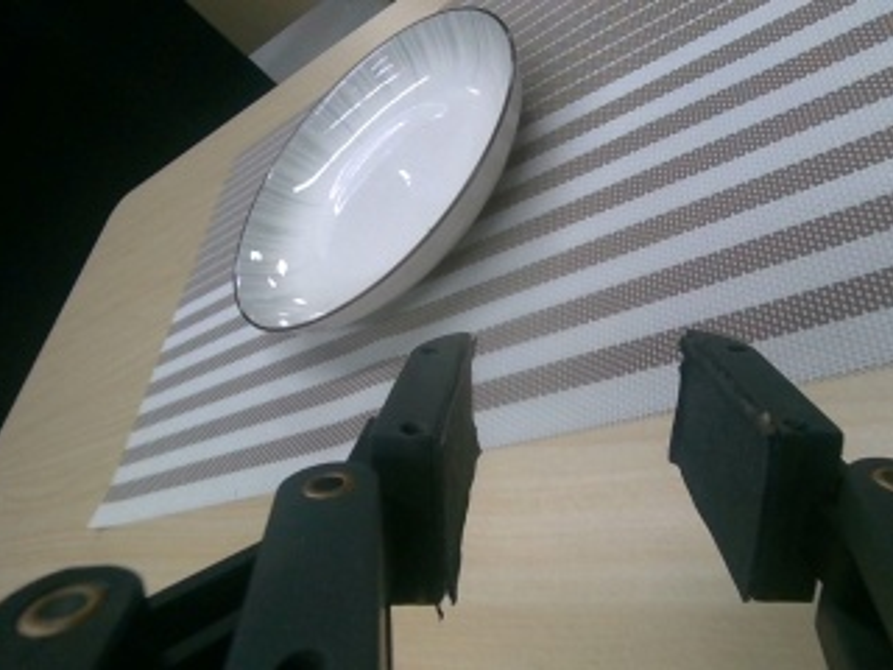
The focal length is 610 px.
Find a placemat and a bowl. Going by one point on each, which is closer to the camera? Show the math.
Placemat: at (771, 188), depth ≈ 18.7 cm
Bowl: at (389, 166), depth ≈ 32.5 cm
Comparison: 18.7 < 32.5
Answer: placemat
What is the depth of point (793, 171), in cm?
18.5
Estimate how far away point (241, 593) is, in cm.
6.5
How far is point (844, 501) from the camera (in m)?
0.067
